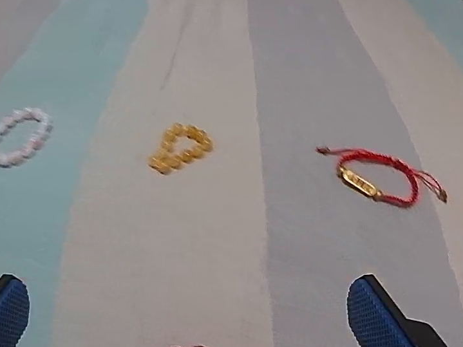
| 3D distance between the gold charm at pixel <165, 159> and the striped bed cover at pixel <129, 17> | 27.9 centimetres |
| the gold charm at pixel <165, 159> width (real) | 5.4 centimetres |
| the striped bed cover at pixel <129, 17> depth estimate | 50.9 centimetres |
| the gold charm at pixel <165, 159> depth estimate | 32.5 centimetres |
